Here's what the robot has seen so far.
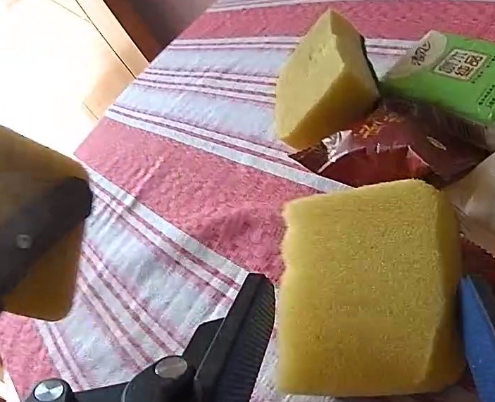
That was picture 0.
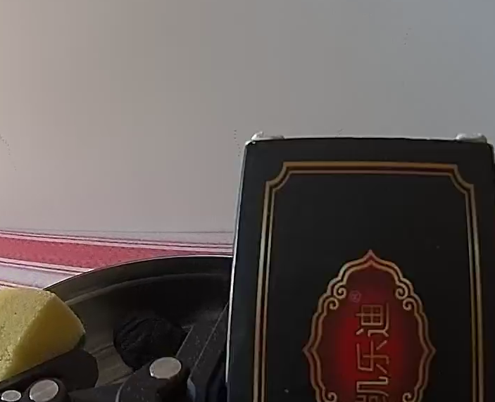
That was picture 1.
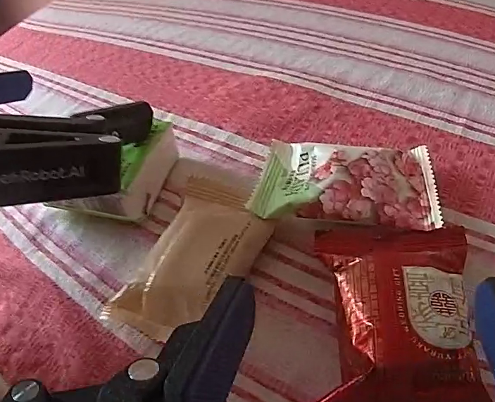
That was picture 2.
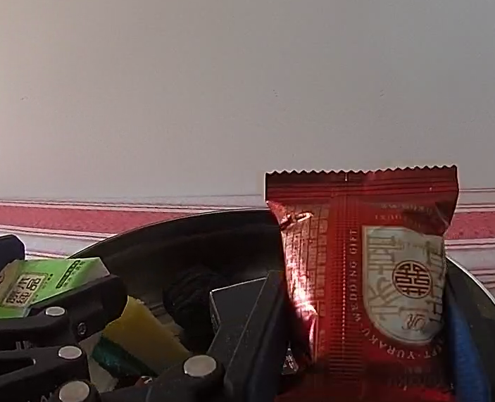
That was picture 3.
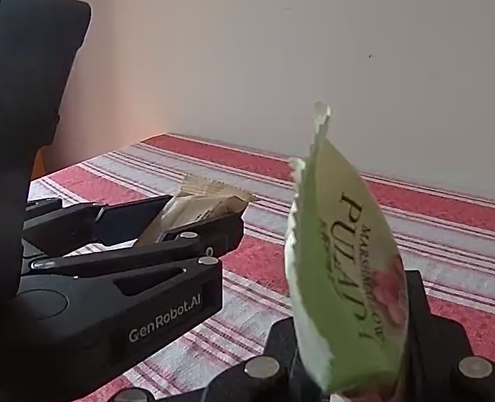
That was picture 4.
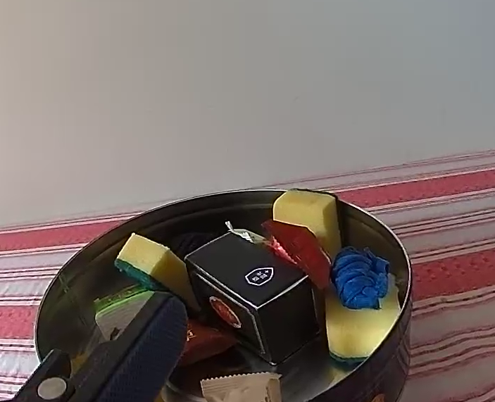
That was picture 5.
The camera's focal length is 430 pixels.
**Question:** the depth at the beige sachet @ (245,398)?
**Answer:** 25.1 centimetres

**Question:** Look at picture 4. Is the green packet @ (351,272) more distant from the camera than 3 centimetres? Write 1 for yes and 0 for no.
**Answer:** 1

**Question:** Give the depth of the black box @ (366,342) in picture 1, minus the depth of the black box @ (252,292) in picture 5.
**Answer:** -20.4 centimetres

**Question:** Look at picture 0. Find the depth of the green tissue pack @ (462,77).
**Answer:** 15.4 centimetres

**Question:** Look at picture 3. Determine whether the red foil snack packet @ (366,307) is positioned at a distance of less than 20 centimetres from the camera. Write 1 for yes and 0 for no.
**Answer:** 1

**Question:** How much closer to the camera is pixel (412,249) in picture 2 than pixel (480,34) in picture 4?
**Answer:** 21.3 centimetres

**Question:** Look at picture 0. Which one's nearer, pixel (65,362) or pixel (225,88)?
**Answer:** pixel (65,362)

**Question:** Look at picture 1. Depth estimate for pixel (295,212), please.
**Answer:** 9.4 centimetres

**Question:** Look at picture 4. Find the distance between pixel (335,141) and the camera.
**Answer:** 50.9 centimetres

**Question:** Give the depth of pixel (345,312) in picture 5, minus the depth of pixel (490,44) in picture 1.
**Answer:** -5.4 centimetres

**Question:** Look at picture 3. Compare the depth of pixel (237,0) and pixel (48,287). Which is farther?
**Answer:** pixel (237,0)

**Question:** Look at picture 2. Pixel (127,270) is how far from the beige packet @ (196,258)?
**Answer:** 4.6 centimetres

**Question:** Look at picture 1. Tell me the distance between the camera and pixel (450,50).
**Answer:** 34.9 centimetres

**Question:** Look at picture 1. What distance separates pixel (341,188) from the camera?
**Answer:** 9.3 centimetres

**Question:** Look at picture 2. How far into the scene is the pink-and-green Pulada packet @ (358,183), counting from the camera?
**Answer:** 16.7 centimetres

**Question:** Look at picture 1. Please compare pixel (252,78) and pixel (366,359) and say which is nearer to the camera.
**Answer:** pixel (366,359)

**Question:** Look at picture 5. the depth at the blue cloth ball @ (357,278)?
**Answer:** 28.0 centimetres

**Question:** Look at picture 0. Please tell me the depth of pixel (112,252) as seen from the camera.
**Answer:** 26.0 centimetres

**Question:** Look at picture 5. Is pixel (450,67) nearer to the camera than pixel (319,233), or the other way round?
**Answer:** pixel (319,233)

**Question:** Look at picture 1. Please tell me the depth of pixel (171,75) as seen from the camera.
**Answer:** 41.5 centimetres

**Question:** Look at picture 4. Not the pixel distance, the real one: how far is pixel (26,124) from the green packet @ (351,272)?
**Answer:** 9.5 centimetres

